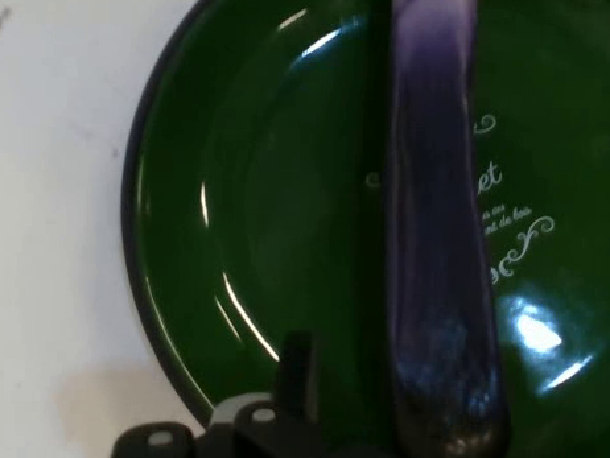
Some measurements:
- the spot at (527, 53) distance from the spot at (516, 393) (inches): 4.9
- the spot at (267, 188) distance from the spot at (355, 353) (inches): 2.7
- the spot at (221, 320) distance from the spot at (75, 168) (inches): 3.3
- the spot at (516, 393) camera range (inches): 10.7
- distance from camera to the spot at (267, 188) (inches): 11.5
